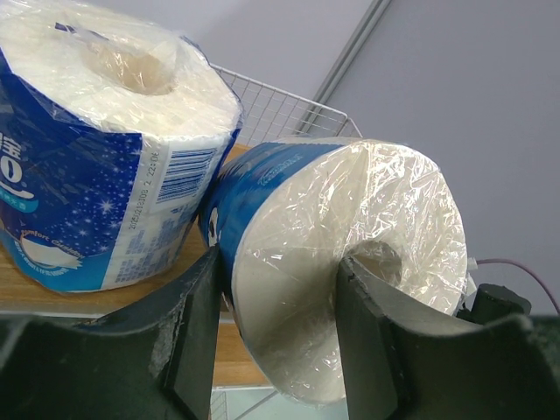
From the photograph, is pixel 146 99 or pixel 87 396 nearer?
pixel 87 396

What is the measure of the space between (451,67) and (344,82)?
0.864 feet

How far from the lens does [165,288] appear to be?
0.098 meters

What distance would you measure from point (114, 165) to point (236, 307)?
2.66 inches

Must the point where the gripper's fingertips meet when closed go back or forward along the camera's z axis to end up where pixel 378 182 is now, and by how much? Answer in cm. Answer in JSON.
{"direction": "back", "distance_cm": 2.0}

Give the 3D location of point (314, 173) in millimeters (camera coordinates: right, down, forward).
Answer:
(11, -14, 119)

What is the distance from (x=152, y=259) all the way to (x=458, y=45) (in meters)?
0.724

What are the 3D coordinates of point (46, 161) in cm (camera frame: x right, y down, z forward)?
(-8.4, -1.8, 12.1)

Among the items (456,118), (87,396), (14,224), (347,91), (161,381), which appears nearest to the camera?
(87,396)

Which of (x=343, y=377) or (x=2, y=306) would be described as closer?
(x=343, y=377)

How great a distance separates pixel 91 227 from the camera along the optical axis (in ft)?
0.466

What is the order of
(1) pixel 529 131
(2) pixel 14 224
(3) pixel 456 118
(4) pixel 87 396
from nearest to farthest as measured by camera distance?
(4) pixel 87 396
(2) pixel 14 224
(1) pixel 529 131
(3) pixel 456 118

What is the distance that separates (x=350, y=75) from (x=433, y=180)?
30.93 inches

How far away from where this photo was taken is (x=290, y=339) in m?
0.129

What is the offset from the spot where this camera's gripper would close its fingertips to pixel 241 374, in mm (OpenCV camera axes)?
(-43, 155, 212)

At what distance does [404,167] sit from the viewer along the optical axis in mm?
134

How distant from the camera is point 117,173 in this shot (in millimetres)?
126

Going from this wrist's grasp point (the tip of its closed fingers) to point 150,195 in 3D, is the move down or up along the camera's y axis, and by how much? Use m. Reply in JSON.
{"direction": "up", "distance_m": 0.025}

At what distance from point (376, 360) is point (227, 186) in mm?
107

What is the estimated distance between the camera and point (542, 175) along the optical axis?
1.960 ft

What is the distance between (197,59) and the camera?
17.6cm

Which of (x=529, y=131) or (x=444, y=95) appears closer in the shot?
(x=529, y=131)

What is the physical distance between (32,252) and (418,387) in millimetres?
167

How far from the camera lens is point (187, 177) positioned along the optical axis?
14.9cm

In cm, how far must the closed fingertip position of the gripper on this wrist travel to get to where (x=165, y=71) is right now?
9.6

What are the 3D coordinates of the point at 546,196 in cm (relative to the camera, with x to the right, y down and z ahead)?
(46.4, -2.9, 59.6)

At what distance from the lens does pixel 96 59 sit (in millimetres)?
134
